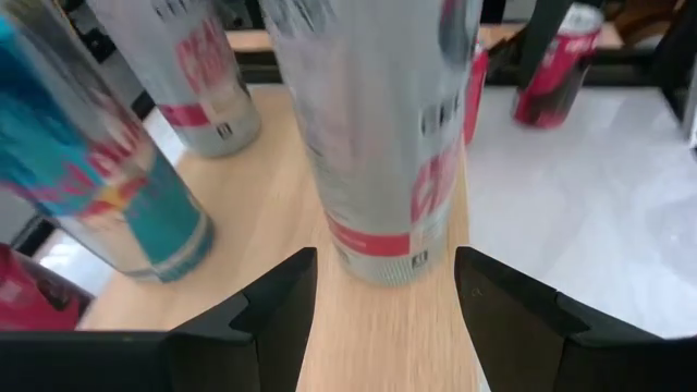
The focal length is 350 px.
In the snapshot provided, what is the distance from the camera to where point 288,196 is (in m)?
0.211

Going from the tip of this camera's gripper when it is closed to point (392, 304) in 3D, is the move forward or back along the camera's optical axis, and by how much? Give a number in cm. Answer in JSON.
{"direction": "forward", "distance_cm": 4.9}

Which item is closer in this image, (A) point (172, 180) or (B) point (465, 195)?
(A) point (172, 180)

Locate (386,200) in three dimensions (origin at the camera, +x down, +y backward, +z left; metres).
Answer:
(0.001, -0.117, -0.011)

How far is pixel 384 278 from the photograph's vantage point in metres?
0.158

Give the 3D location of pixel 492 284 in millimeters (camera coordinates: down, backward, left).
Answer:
(20, -81, -32)

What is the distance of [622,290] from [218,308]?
0.348 m

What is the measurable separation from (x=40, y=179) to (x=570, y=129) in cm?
47.9

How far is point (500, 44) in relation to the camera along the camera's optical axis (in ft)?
1.490

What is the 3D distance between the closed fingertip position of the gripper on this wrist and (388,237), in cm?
2.4

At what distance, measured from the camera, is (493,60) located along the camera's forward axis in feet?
1.488

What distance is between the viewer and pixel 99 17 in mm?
170

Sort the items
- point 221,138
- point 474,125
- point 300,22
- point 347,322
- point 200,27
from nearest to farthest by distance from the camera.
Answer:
point 300,22
point 347,322
point 200,27
point 221,138
point 474,125

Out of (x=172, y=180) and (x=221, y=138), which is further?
(x=221, y=138)

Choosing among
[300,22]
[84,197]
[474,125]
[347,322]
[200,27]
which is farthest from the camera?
[474,125]

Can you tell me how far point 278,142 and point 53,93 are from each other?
5.57 inches

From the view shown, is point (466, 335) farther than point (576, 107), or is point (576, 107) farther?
point (576, 107)

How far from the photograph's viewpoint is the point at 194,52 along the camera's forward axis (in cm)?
18.7

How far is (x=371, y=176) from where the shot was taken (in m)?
0.108

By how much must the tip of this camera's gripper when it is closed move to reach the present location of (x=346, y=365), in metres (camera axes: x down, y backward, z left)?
(0.049, -0.035, 0.012)

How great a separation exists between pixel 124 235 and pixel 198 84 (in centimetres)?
9.5

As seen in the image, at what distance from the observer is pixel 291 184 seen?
0.711ft

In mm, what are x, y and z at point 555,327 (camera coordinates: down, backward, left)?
(22, -61, -35)

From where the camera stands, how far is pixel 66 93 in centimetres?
11.4

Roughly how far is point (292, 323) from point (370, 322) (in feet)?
0.276

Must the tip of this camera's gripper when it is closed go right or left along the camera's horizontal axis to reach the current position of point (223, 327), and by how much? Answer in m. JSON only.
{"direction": "left", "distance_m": 0.032}

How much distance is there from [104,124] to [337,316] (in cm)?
12.0
